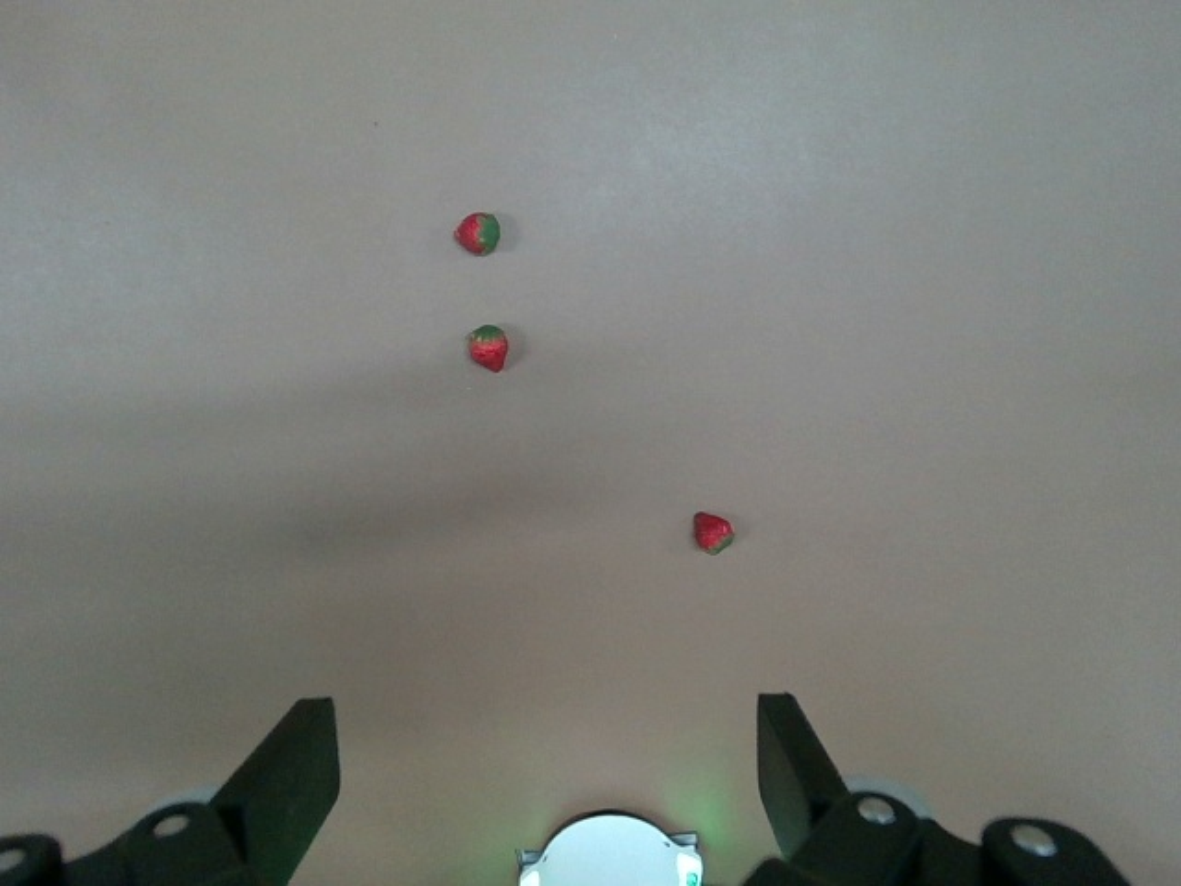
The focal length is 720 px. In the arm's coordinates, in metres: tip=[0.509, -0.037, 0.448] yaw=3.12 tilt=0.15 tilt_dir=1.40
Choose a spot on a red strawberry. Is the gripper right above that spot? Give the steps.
Red strawberry: at (486, 342)
Spot straight below the gripper: (588, 376)
Gap right in the picture ≈ -0.082 m
Gap up in the picture ≈ 0.032 m
Picture right, in the arm's axes = (cos(yaw), sin(yaw)) = (cos(3.12), sin(3.12)) = (-1.000, 0.022)
Picture up, in the arm's axes = (-sin(yaw), cos(yaw)) = (-0.022, -1.000)
Move = gap right × picture right + gap up × picture up = -0.082 × (-1.000, 0.022) + 0.032 × (-0.022, -1.000) = (0.081, -0.034) m
New position = tip + move = (0.509, -0.037) + (0.081, -0.034) = (0.590, -0.071) m
Distance to move = √(0.081² + (-0.034)²) = 0.088 m
Lined up (within 0.02 m)? 0.088 ≥ 0.02, so no
